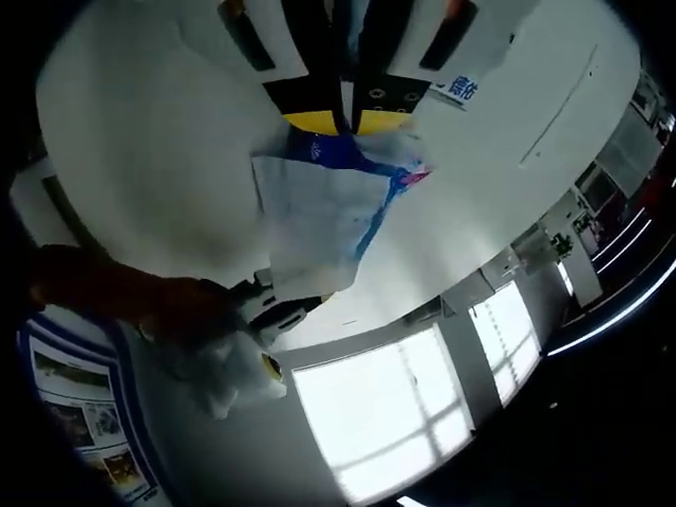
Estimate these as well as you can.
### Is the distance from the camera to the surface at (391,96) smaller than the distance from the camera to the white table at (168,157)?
yes

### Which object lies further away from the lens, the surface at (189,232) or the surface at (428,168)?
surface at (428,168)

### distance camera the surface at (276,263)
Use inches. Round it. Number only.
7

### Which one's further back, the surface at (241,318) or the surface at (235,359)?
surface at (241,318)

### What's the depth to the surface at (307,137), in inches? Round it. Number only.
5

